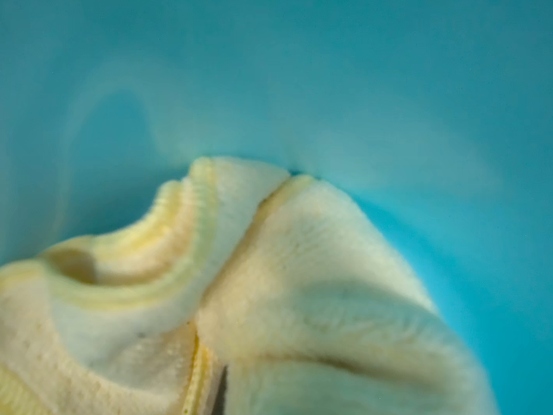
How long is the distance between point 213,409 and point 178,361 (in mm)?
19

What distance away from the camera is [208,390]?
3.40 inches

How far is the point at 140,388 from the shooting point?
8.4 centimetres

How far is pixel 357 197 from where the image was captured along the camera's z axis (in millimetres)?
89

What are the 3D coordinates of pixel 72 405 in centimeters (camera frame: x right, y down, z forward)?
(-6.6, 6.0, 7.6)

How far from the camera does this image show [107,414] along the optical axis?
0.265ft

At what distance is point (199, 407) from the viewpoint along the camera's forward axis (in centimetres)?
8.6

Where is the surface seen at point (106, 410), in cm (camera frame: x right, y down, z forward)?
(-5.8, 6.4, 8.1)

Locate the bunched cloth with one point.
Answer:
[294, 285]

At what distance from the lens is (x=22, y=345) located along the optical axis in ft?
0.226

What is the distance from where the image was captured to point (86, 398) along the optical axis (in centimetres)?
7.8

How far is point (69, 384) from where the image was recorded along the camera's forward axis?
0.075 metres
